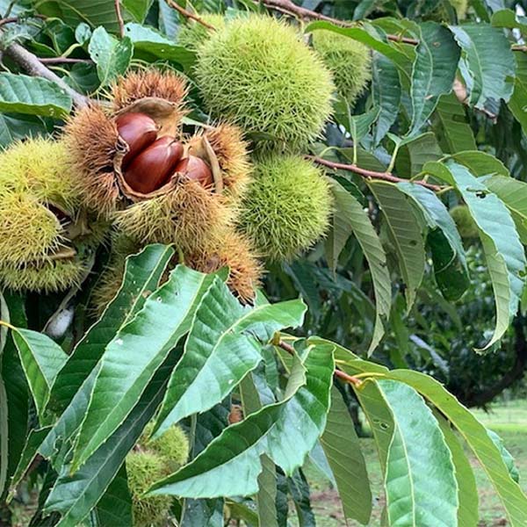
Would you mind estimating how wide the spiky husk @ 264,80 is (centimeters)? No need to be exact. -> 8 cm.
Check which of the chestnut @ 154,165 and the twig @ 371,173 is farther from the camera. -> The twig.
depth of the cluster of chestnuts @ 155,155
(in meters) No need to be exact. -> 0.56 m.
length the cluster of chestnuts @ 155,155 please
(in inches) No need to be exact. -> 2 in.
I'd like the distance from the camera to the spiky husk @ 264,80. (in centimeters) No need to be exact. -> 63 cm.
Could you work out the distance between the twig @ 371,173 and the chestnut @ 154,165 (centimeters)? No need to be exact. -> 17 cm.
